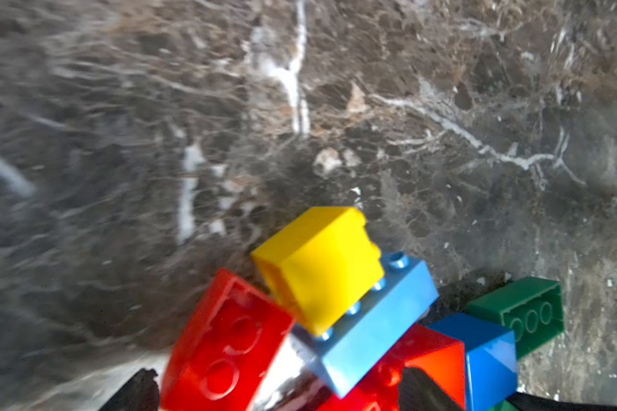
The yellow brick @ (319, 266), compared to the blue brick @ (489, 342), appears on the left side in the image.
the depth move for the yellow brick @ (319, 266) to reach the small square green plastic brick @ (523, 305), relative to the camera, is farther
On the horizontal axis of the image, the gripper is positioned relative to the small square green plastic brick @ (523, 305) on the left.
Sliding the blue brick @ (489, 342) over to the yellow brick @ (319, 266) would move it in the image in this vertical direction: up.
